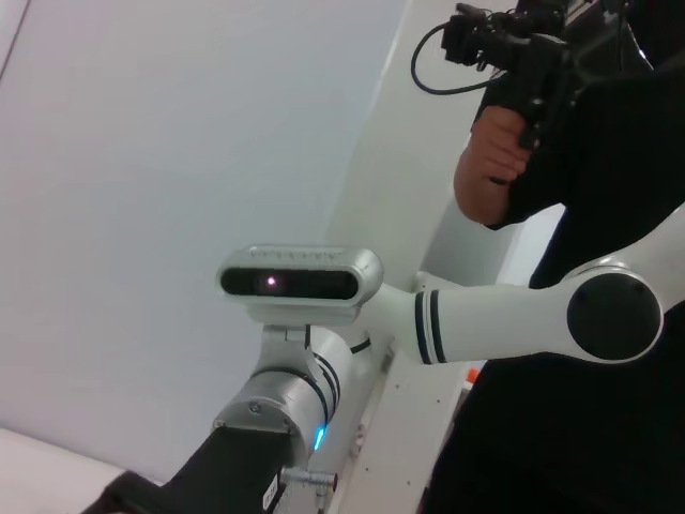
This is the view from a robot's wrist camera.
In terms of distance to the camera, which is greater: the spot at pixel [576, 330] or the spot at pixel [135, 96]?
The spot at pixel [135, 96]

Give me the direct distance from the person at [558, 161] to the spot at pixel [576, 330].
About 37.6 cm

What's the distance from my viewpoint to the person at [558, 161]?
About 83.8 cm

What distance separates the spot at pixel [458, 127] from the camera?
About 155.5 cm

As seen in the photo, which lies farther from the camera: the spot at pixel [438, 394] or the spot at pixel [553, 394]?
The spot at pixel [438, 394]

